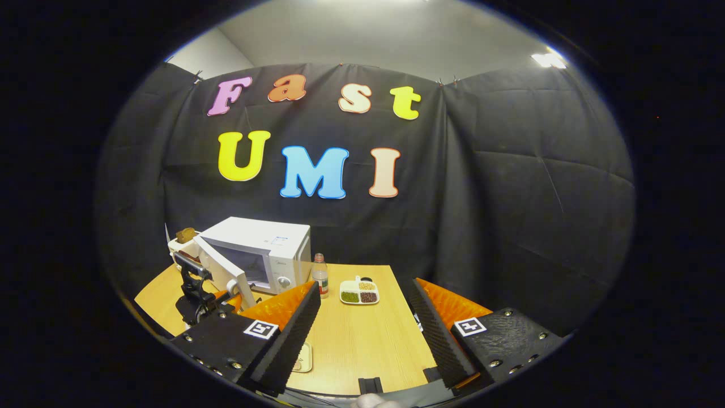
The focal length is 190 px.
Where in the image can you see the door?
[224,272]

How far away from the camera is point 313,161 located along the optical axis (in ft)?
2.92

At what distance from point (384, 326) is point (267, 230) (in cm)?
57.7

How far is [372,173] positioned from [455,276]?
73.6 cm

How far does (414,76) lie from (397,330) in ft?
5.13

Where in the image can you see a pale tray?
(303,357)

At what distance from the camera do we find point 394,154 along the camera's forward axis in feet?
3.17

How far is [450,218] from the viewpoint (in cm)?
82.2

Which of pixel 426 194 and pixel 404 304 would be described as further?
pixel 426 194

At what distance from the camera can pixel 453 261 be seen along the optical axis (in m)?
0.75

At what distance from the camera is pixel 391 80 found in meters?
0.89

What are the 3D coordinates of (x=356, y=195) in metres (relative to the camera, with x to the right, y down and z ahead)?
(-0.043, -0.078, 0.967)

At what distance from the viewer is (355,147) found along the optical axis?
92.2cm

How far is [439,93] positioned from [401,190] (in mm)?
850

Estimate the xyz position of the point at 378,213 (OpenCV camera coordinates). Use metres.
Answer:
(0.075, 0.037, 1.001)

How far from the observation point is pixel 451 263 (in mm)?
760

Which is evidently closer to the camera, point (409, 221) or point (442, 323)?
point (442, 323)

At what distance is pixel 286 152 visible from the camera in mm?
851
